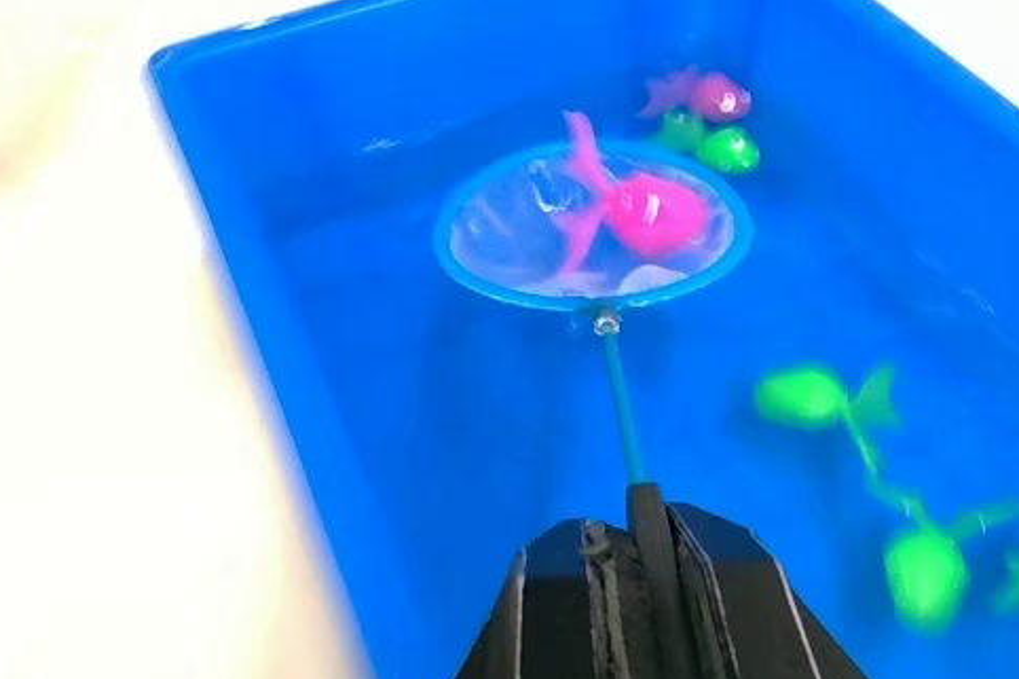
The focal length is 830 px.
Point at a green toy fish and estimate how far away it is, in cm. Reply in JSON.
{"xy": [728, 151], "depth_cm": 26.4}
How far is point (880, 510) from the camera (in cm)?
18.9
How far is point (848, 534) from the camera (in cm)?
18.6
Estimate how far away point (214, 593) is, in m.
0.206
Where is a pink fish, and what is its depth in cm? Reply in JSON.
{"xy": [713, 98], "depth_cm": 27.1}
